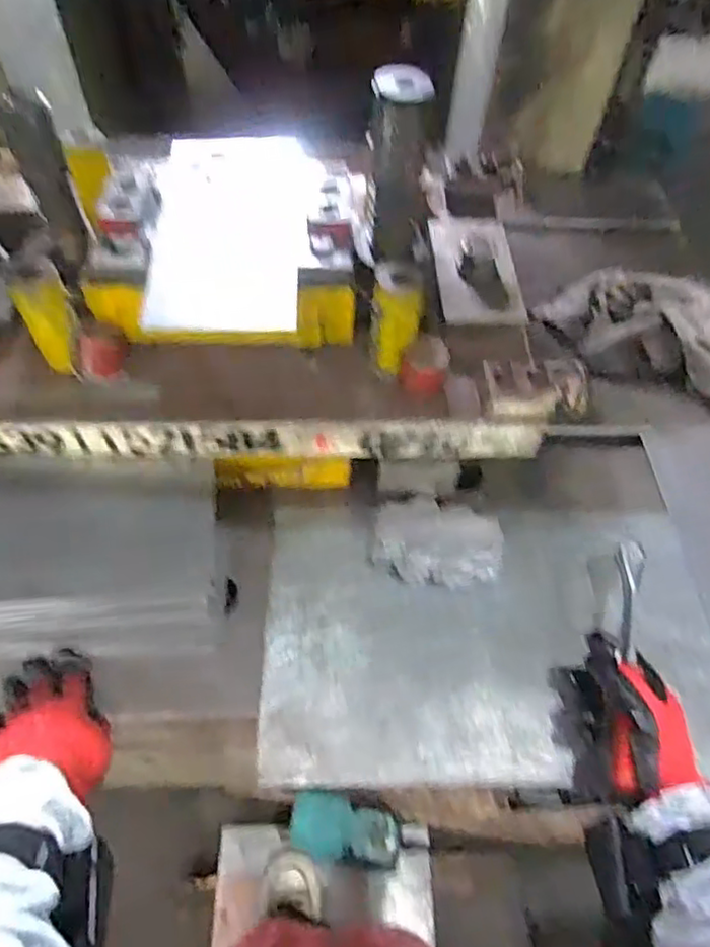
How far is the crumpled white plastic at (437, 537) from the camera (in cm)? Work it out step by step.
Opposite edges: (372, 533), (503, 548)
Actual size ≈ 12.8 cm
Size in pixels = sqrt((503 - 372)^2 + (548 - 533)^2) = 132 px
Focal length ≈ 640 px
Depth = focal length * actual size / size in pixels = 640 * 12.8 / 132 = 62.1 cm
